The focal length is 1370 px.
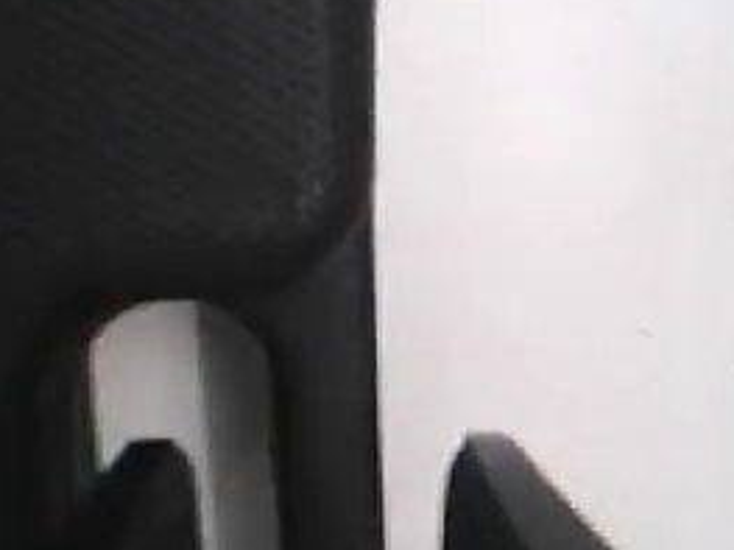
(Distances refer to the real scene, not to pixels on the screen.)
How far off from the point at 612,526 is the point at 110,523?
141 mm

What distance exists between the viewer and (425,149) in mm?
209

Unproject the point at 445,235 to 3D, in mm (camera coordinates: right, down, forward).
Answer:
(12, -6, 212)

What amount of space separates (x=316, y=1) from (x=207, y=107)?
16mm

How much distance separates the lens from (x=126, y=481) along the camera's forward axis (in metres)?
0.10

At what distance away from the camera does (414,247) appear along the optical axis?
212mm

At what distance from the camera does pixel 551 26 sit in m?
0.21

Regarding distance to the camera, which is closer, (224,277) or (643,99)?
(224,277)

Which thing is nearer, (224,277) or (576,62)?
(224,277)

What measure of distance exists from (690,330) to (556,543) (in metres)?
0.13

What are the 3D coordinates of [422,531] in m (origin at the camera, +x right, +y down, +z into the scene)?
(0.009, 0.041, 0.221)

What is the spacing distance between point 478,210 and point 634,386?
3.9 centimetres

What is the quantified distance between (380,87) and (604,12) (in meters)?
0.04

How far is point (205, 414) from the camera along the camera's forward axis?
0.21m

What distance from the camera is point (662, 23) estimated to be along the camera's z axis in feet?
0.69

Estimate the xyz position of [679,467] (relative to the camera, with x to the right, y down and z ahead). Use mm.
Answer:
(50, 31, 226)

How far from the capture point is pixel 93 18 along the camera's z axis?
143 millimetres

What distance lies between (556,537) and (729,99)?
0.432 ft

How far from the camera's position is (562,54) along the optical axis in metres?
0.21

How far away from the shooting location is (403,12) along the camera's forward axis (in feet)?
0.67

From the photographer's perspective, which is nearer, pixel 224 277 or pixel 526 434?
pixel 224 277
